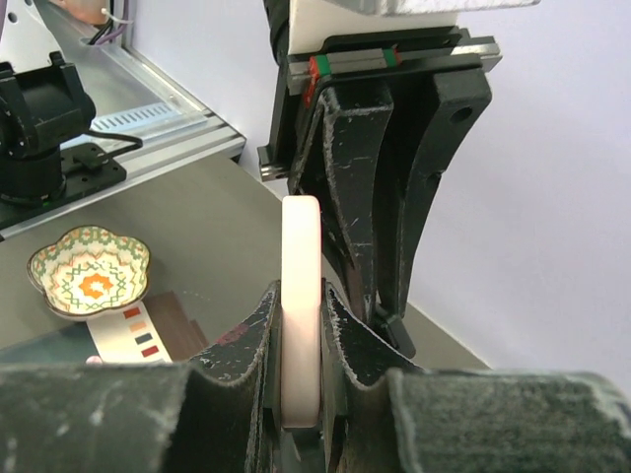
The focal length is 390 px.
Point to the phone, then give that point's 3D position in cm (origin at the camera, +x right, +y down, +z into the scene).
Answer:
(301,256), at (-0.4, 0.5, 11.5)

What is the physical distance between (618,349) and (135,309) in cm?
55.7

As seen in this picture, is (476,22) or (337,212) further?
(476,22)

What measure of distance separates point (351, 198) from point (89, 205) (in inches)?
15.45

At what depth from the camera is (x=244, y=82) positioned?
585mm

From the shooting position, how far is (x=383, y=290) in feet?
0.623

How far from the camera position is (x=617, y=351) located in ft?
1.539

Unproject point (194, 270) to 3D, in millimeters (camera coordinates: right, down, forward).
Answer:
(-135, 34, 433)

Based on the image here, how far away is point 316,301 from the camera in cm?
11.4

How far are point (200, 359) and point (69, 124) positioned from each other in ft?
1.175

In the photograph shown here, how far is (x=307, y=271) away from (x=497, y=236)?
43.7 cm

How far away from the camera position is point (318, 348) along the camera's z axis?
0.369ft

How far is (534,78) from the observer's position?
391 millimetres

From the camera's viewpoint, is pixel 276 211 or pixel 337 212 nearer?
pixel 337 212

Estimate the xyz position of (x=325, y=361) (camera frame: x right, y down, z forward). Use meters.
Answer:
(0.003, 0.032, 0.100)

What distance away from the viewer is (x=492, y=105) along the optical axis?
0.422 m

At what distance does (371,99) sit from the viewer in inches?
4.70

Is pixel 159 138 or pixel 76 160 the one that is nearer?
pixel 76 160
